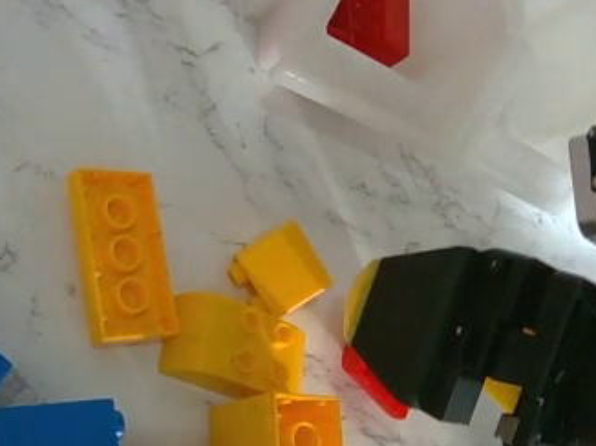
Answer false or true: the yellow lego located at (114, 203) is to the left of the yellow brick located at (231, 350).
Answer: True.
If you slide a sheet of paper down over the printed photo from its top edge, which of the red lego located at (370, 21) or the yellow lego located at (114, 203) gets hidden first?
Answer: The red lego.
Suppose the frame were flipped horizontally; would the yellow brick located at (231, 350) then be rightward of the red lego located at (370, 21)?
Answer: Yes.
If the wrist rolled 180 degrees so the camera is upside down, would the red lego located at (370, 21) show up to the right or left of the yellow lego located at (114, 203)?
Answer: Left.
